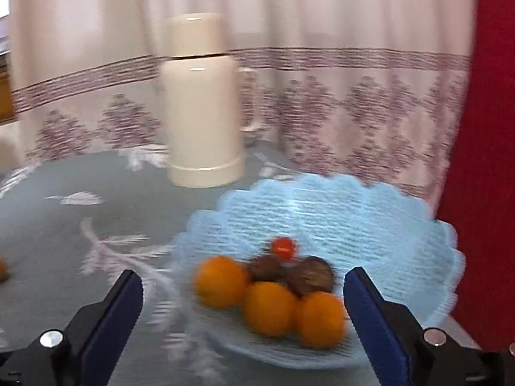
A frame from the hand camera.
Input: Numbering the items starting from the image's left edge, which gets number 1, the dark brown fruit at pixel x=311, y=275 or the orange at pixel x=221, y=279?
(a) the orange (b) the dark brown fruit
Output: (a) the orange
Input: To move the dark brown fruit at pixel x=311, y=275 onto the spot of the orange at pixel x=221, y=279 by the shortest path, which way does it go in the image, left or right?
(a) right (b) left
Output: (b) left
